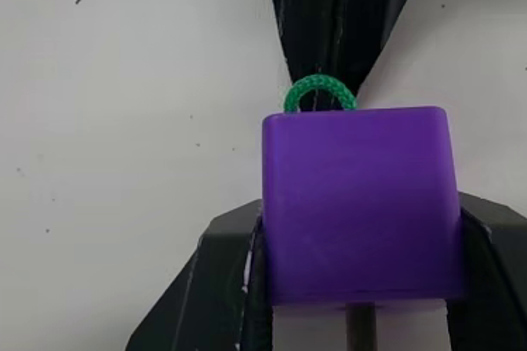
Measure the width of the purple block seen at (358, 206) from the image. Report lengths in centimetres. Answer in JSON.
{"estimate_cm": 2.8}

